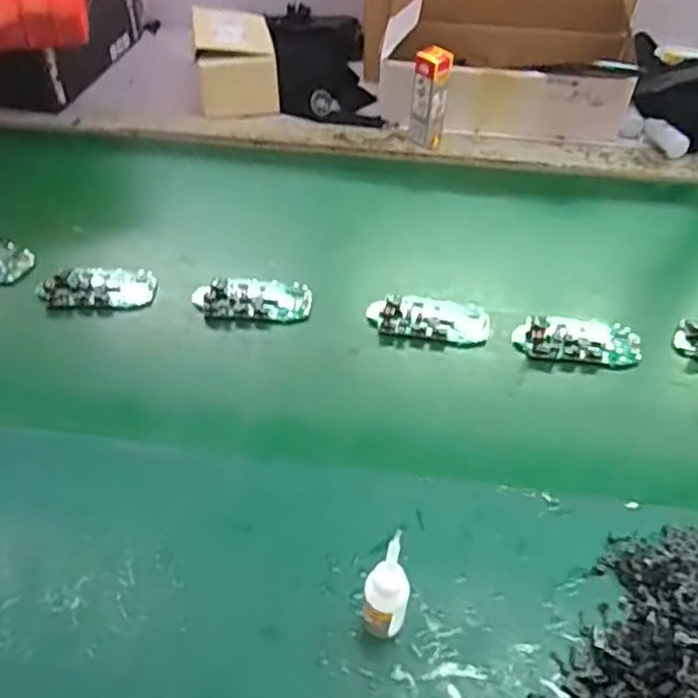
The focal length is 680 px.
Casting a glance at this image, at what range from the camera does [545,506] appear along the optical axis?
1.468 ft

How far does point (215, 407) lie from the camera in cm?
49.8

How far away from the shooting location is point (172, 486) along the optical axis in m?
0.447

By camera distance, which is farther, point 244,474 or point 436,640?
point 244,474

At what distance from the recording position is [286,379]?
51.6cm

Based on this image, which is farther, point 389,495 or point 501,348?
point 501,348

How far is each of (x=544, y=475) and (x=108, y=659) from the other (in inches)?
11.70

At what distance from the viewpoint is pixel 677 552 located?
0.423 metres

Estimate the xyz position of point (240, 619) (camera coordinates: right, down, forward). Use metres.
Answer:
(-0.065, 0.162, 0.404)

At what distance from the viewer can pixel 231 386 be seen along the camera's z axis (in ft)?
1.672

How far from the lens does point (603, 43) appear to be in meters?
0.769

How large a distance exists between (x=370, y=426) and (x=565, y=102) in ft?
1.509

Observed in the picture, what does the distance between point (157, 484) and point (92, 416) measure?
0.093m

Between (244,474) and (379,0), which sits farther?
(379,0)

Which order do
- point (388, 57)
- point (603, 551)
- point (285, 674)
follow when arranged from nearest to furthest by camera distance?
point (285, 674)
point (603, 551)
point (388, 57)

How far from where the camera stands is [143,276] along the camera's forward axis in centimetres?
60.2

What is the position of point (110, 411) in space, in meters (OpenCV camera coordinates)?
(-0.177, 0.047, 0.506)

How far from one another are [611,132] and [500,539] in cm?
52.9

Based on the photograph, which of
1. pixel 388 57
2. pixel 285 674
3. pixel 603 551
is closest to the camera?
pixel 285 674

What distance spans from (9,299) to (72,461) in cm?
21.8

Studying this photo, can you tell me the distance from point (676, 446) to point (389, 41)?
52.1 centimetres

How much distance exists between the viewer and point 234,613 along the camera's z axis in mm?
406

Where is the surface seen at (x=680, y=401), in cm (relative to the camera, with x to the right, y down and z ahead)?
(25.8, 4.1, 53.0)
